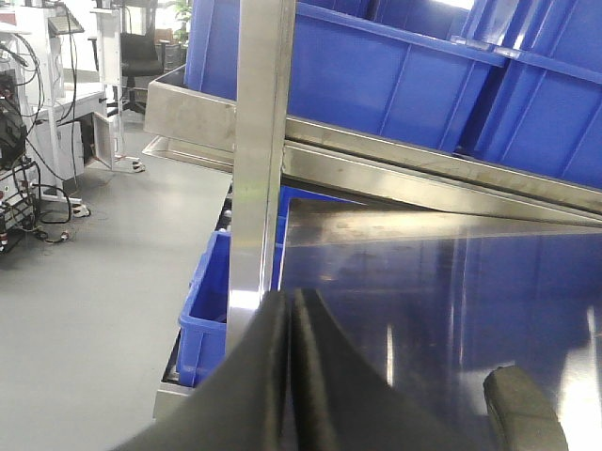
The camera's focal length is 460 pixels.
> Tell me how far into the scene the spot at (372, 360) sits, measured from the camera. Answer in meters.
0.360 meters.
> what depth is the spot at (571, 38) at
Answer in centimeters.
64.6 centimeters.
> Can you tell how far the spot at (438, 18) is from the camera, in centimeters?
94.7 centimeters.
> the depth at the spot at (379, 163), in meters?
0.641 meters.
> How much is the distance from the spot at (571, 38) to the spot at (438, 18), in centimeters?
34.7 centimeters.
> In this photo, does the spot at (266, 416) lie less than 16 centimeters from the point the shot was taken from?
Yes.
